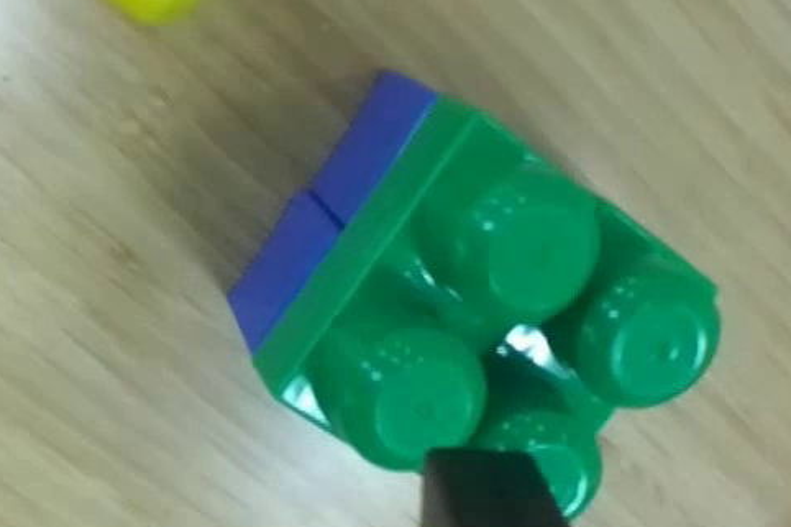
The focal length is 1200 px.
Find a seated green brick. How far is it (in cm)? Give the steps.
Pixel: (501, 317)
Opposite edges: (402, 468), (598, 198)
Size in the image = sqrt((598 - 402)**2 + (468 - 198)**2) = 334 px
True size ~ 5.6 cm
Depth = focal length * true size / size in the image = 1200 * 5.6 / 334 = 20.1 cm
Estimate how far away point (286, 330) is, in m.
0.220
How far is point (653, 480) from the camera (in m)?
0.315
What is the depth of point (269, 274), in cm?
25.3
